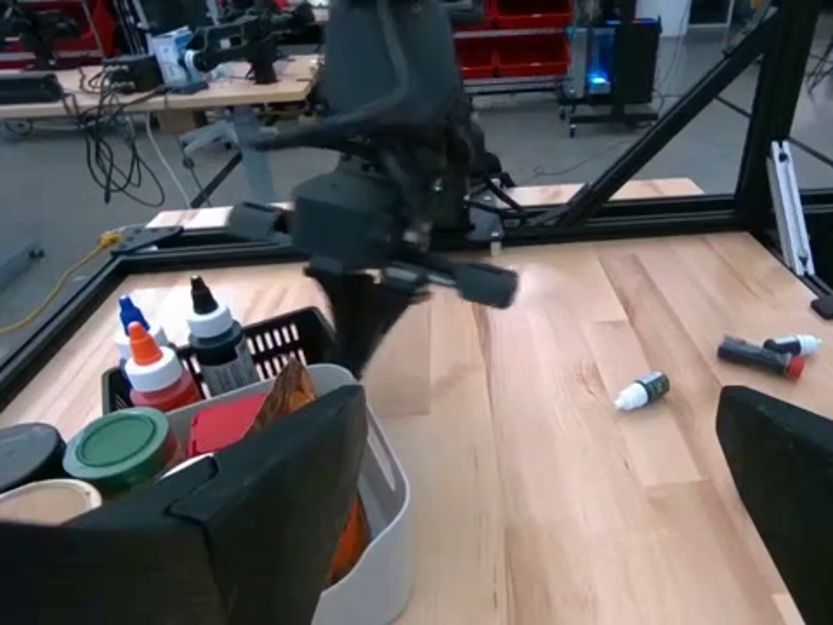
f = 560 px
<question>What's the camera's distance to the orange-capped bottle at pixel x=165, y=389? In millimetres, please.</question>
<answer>331</answer>
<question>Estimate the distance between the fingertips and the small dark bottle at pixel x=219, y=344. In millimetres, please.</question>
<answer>332</answer>
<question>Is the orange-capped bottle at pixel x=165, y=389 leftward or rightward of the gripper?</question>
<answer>left</answer>
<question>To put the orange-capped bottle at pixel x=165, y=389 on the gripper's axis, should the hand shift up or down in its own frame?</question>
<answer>down</answer>
